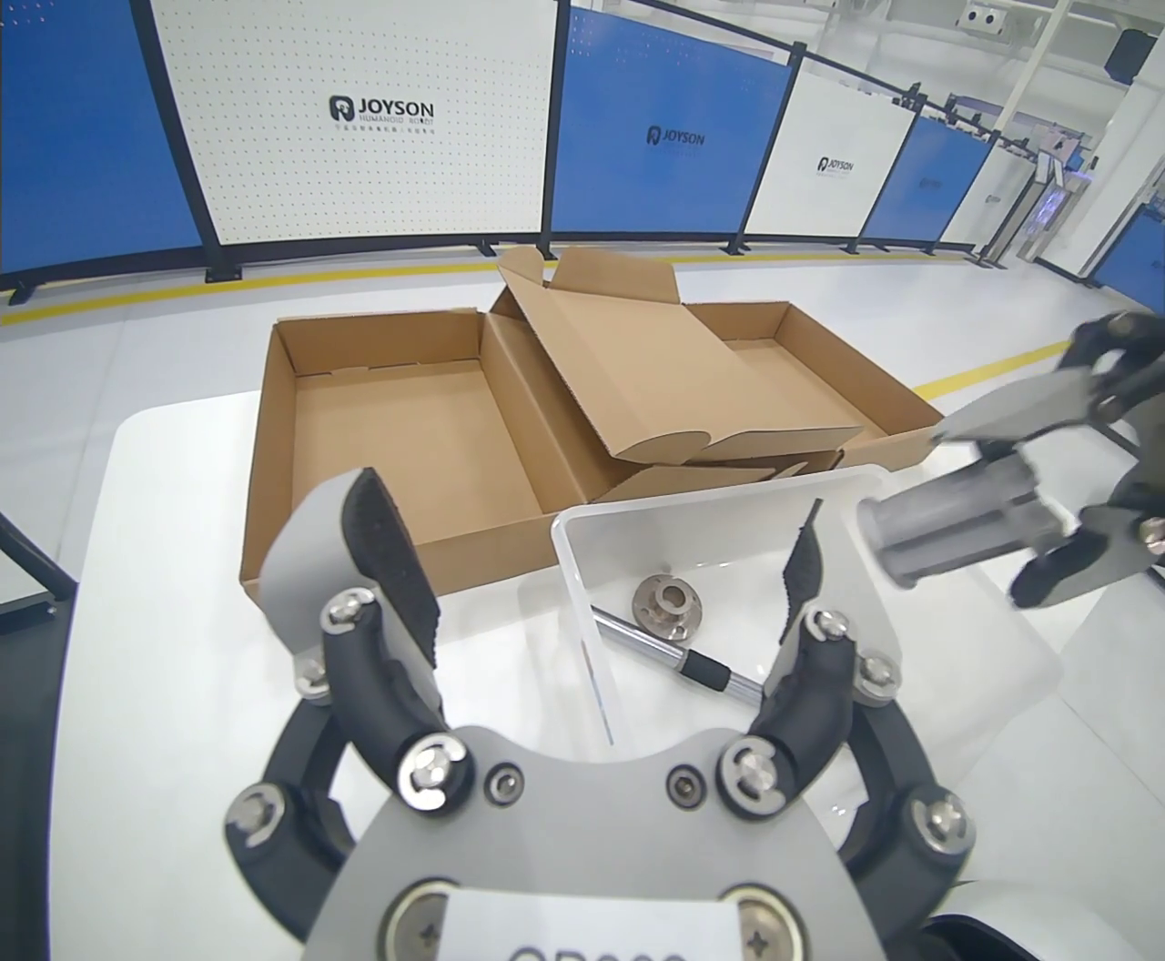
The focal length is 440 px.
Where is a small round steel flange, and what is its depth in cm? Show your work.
Location: (671, 605)
Endpoints: (635, 590), (699, 623)
Apparent size = √((699 - 635)² + (623 - 590)²) = 72 px
Physical size ≈ 5.6 cm
Depth = focal length · physical size / apparent size = 440 · 5.6 / 72 = 34.2 cm
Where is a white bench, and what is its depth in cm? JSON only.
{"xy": [154, 591], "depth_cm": 32.0}
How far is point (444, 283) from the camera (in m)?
1.874
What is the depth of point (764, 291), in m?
2.460
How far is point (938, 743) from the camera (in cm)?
30.4
